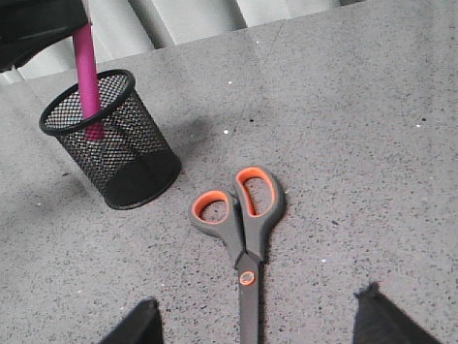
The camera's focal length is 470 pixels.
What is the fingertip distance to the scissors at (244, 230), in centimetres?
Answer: ~23.9 cm.
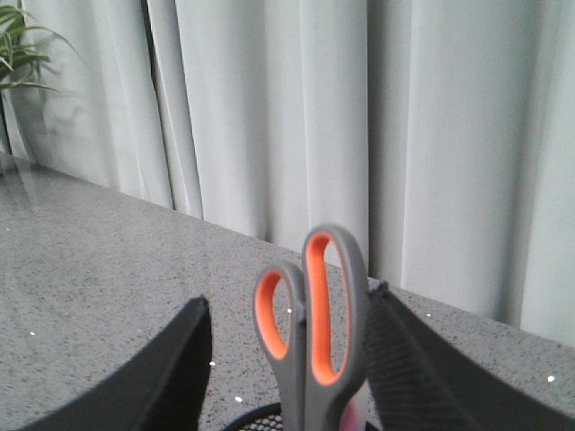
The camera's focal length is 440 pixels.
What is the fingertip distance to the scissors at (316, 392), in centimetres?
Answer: ~7.7 cm.
